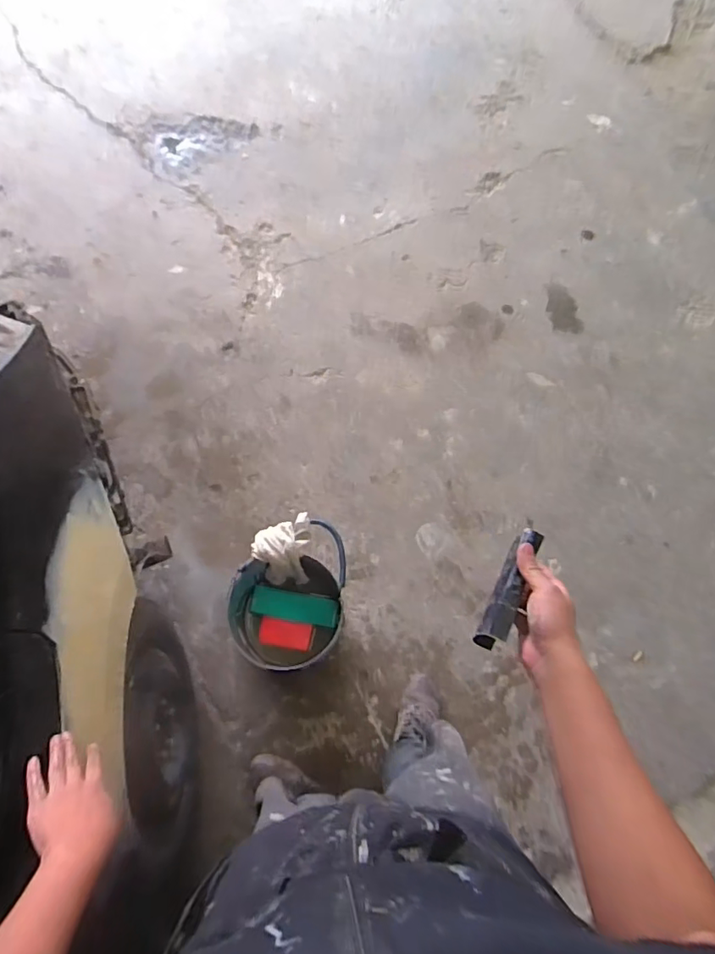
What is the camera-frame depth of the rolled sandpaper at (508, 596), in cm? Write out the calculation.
Edges: (536, 531), (487, 650)
Physical size across the view ≈ 15.2 cm
Size in the image = √((536 − 487)² + (650 − 531)²) = 129 px
Focal length ≈ 540 px
Distance from the camera = focal length × physical size / size in the image = 540 × 15.2 / 129 = 63.6 cm
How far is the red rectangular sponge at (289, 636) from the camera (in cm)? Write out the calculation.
Edges: (258, 630), (312, 639)
Physical size across the view ≈ 14.7 cm
Size in the image = √((312 − 258)² + (639 − 630)²) = 55 px
Distance from the camera = focal length × physical size / size in the image = 540 × 14.7 / 55 = 144.3 cm
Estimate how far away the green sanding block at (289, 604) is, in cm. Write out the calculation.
Edges: (250, 598), (339, 614)
Physical size across the view ≈ 24.3 cm
Size in the image = √((339 − 250)² + (614 − 598)²) = 90 px
Distance from the camera = focal length × physical size / size in the image = 540 × 24.3 / 90 = 145.8 cm
